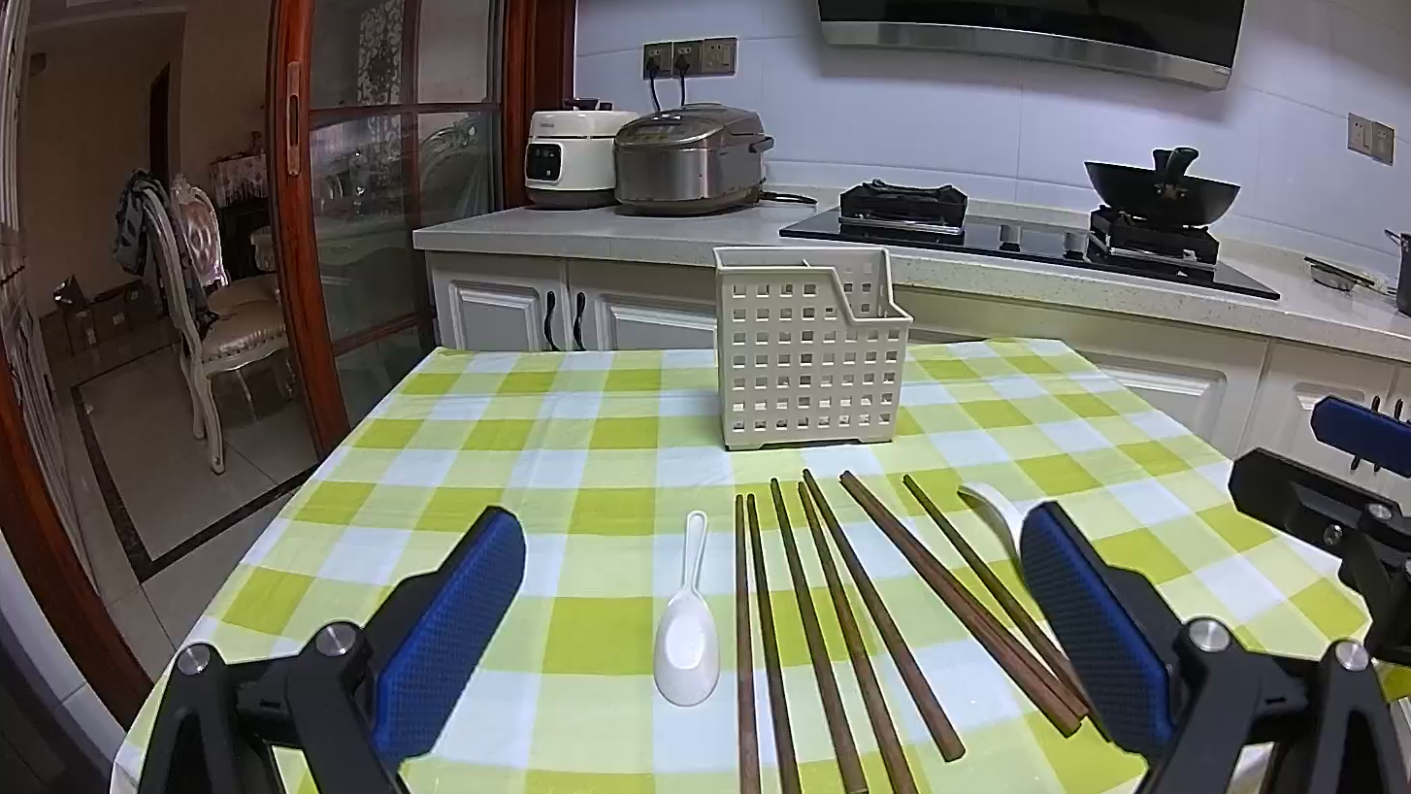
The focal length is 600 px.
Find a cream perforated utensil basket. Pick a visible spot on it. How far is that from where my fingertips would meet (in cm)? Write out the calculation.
Where the fingertips would meet: at (772, 500), depth ≈ 13.1 cm
Cream perforated utensil basket: at (810, 324), depth ≈ 44.2 cm
Ahead = object depth - fingertip depth = 44.2 - 13.1 = 31.1 cm
Right of the fingertips ≈ 2.8 cm
Down from the fingertips ≈ -4.9 cm
Distance = √(ahead² + right² + down²) = √(31.1² + 2.8² + (-4.9)²) = 31.6 cm
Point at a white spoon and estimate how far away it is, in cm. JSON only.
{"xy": [686, 662], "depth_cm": 25.1}
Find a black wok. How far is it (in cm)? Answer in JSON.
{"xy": [1161, 193], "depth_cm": 79.2}
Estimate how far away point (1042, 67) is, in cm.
112.5
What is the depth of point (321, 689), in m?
0.053
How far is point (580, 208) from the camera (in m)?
1.256
